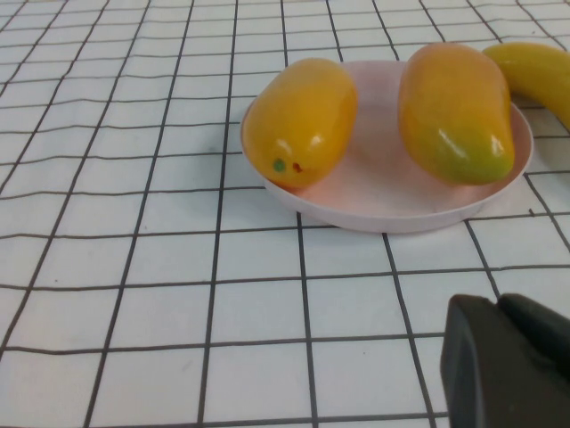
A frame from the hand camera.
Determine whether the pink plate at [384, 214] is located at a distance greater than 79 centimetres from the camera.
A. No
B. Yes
A
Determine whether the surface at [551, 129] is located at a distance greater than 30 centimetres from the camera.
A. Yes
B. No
A
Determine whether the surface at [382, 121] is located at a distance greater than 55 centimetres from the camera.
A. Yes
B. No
B
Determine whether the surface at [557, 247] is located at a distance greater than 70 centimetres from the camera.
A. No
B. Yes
A
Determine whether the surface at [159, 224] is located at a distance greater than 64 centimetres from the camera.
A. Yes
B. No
B
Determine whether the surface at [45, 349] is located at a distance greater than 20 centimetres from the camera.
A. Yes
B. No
A
